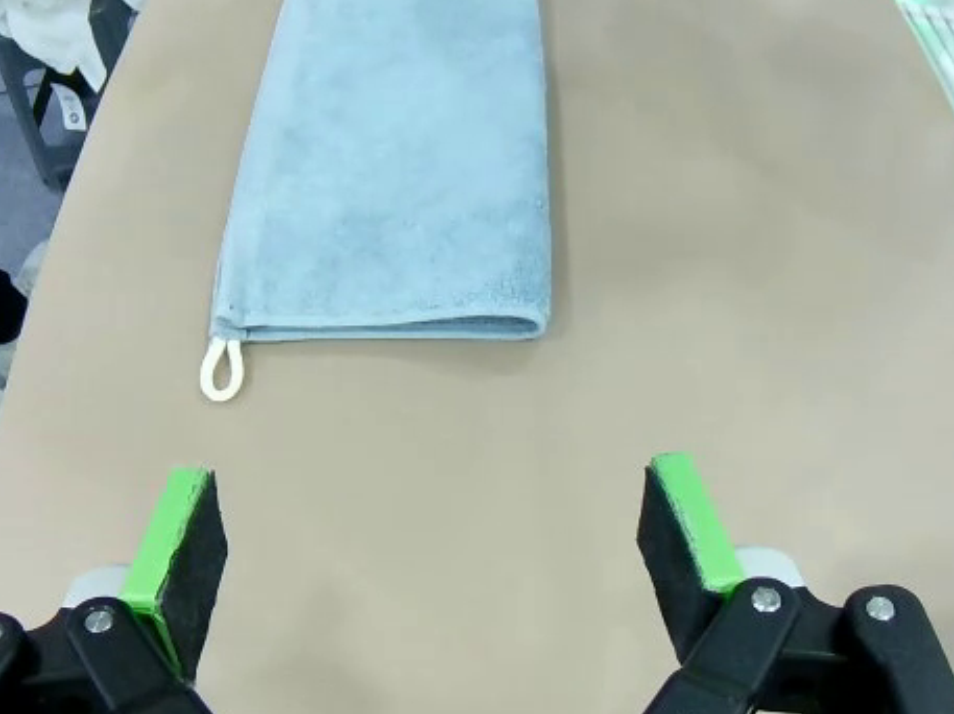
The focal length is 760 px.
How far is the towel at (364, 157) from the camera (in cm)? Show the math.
Actual size: about 17.8 cm
Edges: (241, 157), (547, 157)
Size in the image = 547 - 241 = 306 px
Depth = focal length * actual size / size in the image = 760 * 17.8 / 306 = 44.2 cm
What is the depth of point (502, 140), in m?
0.434
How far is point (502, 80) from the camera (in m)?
0.460
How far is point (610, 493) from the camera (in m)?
0.326
